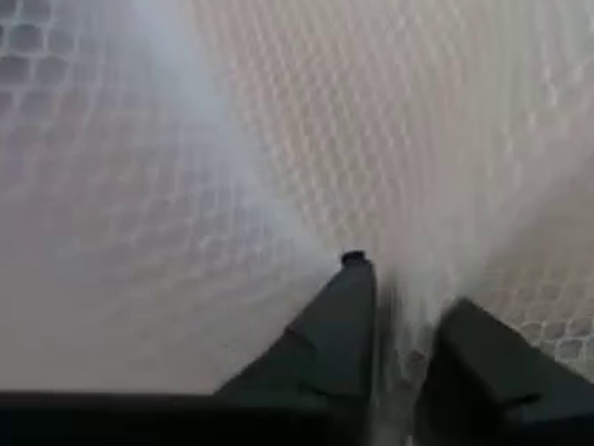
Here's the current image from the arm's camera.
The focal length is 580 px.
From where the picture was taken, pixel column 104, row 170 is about 12.0 centimetres away.
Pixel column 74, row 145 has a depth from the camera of 11.8 centimetres.
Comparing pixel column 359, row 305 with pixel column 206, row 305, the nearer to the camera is pixel column 359, row 305.
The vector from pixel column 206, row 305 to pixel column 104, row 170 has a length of 3.5 centimetres.
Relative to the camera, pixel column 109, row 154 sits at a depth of 12.0 centimetres.
